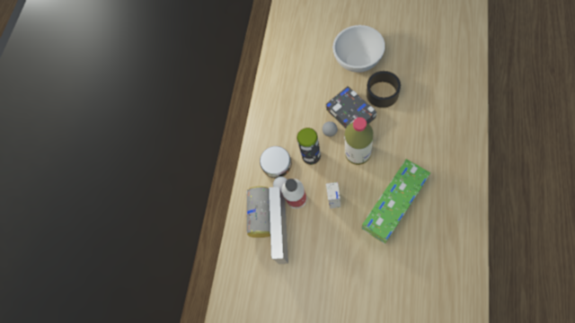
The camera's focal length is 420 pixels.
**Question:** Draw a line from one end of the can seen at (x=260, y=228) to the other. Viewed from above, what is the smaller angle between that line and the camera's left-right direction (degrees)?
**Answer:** 88

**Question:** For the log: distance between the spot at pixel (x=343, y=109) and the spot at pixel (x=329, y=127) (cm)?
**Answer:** 7

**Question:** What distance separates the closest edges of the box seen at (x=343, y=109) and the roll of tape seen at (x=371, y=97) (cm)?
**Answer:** 2

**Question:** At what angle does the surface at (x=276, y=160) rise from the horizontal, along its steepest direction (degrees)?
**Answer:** 0

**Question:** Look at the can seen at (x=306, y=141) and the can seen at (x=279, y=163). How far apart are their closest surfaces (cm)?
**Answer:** 3

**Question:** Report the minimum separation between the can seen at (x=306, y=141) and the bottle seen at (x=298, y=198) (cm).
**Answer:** 7

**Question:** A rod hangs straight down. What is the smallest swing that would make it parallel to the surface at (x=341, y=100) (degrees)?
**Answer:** 90

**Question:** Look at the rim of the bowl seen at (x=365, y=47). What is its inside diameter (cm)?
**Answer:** 13

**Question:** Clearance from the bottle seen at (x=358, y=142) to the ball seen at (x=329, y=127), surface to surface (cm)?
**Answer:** 4

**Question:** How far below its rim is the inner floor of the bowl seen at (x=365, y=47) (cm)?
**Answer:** 7

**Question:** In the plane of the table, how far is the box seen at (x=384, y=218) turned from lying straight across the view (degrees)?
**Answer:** 54

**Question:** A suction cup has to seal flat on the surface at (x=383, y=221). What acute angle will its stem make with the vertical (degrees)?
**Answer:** 0

